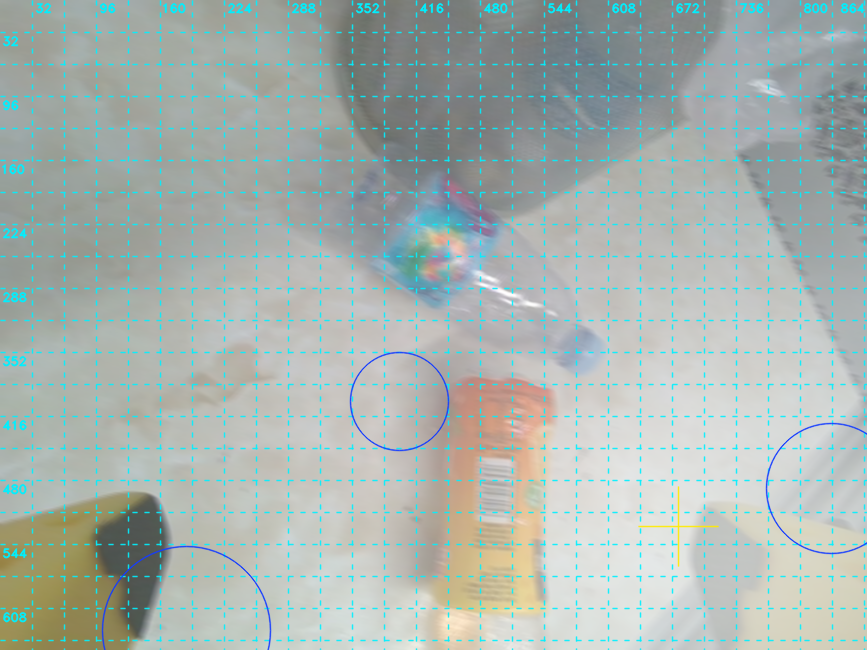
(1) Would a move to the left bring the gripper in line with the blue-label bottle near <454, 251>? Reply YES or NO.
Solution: NO
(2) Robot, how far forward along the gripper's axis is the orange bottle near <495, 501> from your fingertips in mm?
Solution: Around 145 millimeters
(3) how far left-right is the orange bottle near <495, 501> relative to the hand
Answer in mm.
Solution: Right by 36 millimeters
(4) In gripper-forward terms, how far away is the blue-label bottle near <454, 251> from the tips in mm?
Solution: Around 220 millimeters
